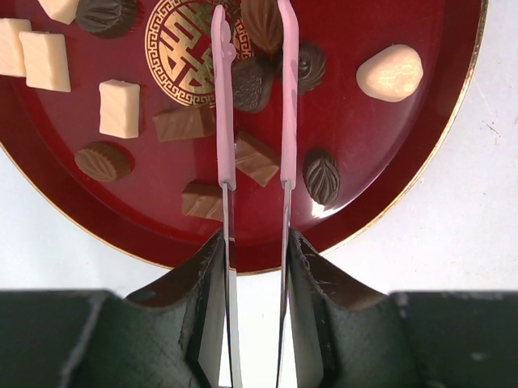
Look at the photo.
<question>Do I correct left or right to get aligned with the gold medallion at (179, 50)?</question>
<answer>The gold medallion at (179, 50) lies to the gripper's left.</answer>
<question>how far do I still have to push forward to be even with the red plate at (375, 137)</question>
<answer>The forward distance from the fingertips along the gripper's axis to the red plate at (375, 137) is 7.5 cm.</answer>
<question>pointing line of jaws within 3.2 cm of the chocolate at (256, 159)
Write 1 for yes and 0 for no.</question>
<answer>1</answer>
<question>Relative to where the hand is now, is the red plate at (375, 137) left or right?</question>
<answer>In this image, the red plate at (375, 137) sits on the gripper's right.</answer>
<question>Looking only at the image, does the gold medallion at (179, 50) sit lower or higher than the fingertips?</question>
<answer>In the image, the gold medallion at (179, 50) appears higher than the fingertips.</answer>
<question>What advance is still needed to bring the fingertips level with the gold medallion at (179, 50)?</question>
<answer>The axial distance from the jaws to the gold medallion at (179, 50) is 11.4 cm.</answer>
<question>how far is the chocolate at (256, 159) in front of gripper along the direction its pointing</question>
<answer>Moving straight along its axis, the tool tip reaches the level of the chocolate at (256, 159) after 6.4 cm.</answer>
